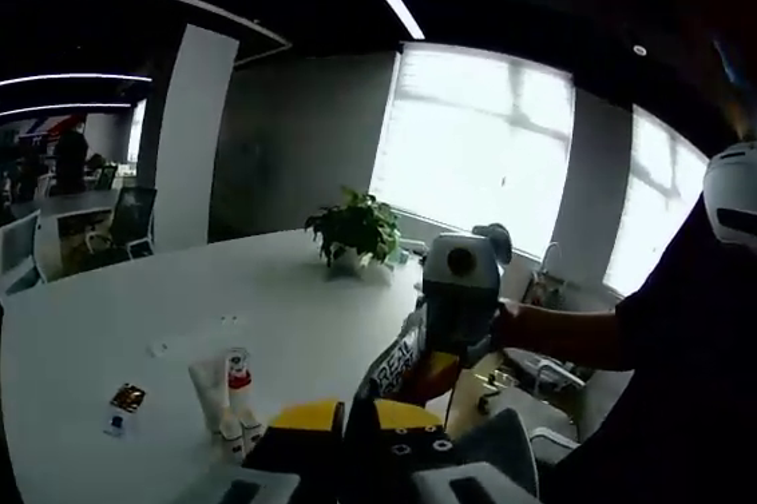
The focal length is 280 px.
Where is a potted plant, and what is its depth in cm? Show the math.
Location: (359, 231)
Opposite edges: (333, 206), (381, 263)
Size in the image = sqrt((381 - 333)^2 + (263 - 206)^2) = 75 px
Physical size: about 32.2 cm
Distance = focal length * physical size / size in the image = 280 * 32.2 / 75 = 120.2 cm
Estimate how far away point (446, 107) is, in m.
2.141
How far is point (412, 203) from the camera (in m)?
2.542
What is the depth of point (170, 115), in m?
2.044
